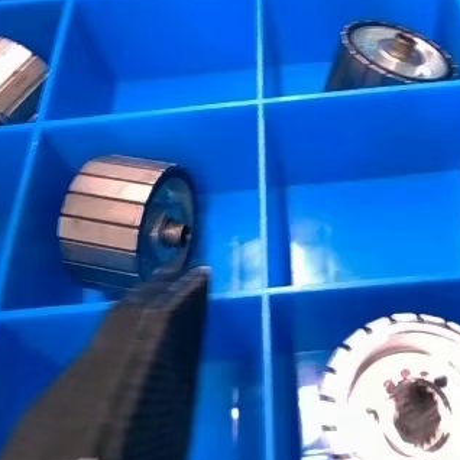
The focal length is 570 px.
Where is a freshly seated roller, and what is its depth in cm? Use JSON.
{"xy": [126, 232], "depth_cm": 12.1}
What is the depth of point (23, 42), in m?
0.163
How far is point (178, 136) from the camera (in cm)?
14.0
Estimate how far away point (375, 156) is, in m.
0.152
